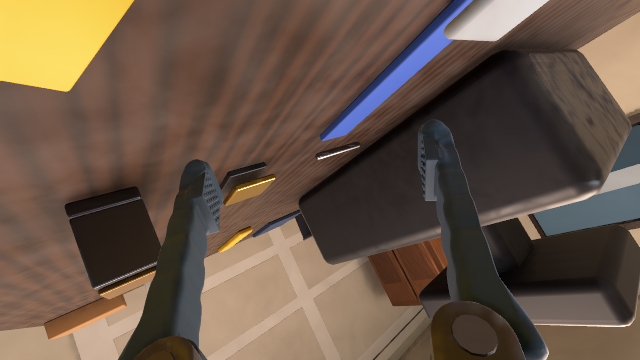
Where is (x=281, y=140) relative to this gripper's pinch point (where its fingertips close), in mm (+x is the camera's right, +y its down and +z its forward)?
(-39, -33, 135)

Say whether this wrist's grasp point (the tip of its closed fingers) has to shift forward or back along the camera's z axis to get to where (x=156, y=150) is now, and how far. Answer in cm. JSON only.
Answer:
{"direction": "forward", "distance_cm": 3.1}

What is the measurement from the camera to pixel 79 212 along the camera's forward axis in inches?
8.58

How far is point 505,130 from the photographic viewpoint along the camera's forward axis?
1.212 ft

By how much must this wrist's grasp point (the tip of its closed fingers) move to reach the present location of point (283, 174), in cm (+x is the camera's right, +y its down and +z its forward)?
(-5.7, 0.2, 29.2)

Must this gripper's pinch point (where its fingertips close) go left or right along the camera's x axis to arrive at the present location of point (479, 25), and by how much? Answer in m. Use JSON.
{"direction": "right", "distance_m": 0.065}

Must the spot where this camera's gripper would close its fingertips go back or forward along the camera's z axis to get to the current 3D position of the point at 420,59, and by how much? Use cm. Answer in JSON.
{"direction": "forward", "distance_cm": 8.0}

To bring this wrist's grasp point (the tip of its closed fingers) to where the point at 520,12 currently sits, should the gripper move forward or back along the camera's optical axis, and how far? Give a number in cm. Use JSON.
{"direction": "back", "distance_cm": 6.0}

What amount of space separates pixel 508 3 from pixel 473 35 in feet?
0.05

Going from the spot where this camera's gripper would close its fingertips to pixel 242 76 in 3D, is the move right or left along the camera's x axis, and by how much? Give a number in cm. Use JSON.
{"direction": "left", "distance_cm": 4.4}

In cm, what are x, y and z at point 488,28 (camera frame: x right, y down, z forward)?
(6.9, -6.2, 11.6)

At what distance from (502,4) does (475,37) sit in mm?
18

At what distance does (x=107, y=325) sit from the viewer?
2164mm

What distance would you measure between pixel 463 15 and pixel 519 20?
0.142 feet

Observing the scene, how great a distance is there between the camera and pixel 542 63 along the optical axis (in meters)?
0.38

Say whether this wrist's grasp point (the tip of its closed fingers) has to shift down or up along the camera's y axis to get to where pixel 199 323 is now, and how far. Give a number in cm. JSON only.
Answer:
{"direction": "down", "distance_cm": 6.3}

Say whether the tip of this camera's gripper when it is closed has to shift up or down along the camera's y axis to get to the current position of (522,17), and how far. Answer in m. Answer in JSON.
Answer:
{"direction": "up", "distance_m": 0.060}

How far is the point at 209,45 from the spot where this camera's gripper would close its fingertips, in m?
0.08

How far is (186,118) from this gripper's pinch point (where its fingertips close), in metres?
0.09

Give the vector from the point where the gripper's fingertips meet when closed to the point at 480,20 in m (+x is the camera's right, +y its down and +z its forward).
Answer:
(0.063, -0.048, -0.072)
